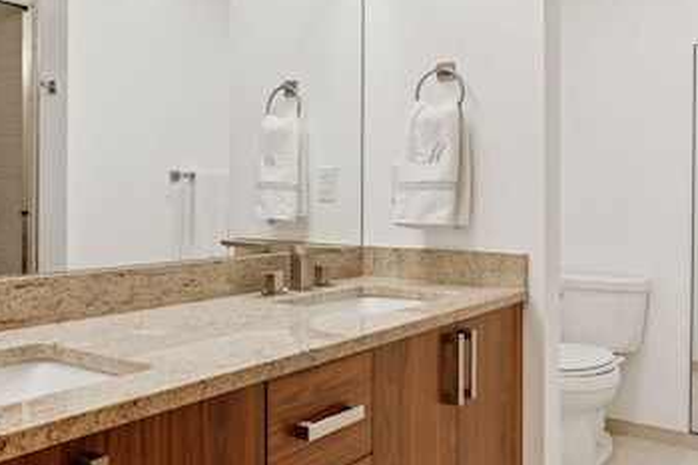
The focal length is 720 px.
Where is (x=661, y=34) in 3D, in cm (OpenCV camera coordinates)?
(137, -87, 312)

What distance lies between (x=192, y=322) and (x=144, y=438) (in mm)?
573

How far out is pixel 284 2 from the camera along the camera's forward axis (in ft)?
6.91

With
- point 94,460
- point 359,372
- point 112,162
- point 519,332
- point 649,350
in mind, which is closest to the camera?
point 94,460

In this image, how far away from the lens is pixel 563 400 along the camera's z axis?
106 inches

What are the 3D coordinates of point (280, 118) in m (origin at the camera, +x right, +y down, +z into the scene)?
(-0.21, -0.34, 2.12)

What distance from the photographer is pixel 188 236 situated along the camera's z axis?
1804 mm

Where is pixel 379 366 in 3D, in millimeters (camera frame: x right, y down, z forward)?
(60, 261, 1424)

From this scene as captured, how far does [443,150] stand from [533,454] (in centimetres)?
86

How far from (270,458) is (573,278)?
2403 millimetres

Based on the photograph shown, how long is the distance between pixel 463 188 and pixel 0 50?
122 centimetres

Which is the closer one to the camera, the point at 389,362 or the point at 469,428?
the point at 389,362

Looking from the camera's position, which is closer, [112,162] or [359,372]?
[359,372]

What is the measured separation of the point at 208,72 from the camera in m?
1.87

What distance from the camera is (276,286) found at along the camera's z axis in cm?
190

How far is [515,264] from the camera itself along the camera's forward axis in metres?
1.98

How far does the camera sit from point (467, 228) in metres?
2.07

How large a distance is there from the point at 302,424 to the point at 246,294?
2.50 ft

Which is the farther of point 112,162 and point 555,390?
point 555,390

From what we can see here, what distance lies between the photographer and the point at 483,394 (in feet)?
5.83

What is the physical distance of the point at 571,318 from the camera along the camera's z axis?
128 inches

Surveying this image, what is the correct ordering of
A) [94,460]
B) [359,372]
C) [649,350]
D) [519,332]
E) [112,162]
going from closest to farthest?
[94,460] < [359,372] < [112,162] < [519,332] < [649,350]

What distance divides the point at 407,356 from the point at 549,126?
2.70 ft
